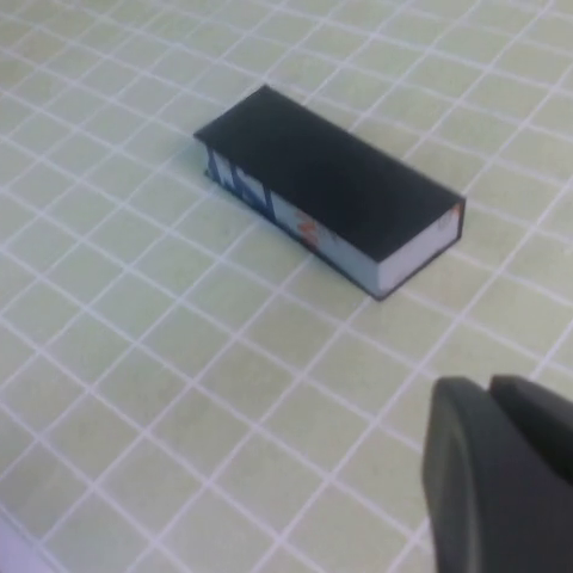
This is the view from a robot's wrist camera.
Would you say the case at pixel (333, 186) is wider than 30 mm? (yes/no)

Yes.

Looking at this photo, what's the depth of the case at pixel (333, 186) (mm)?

Around 438 mm.

